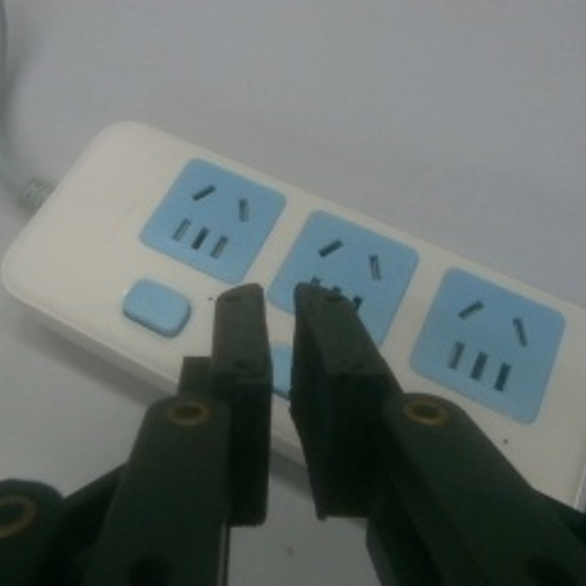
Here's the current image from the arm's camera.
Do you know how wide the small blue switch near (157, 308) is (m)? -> 0.013 m
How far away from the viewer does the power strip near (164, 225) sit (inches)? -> 6.2 in
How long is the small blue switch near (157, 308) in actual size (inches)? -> 0.7 in
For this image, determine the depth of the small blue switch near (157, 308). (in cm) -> 14.6 cm
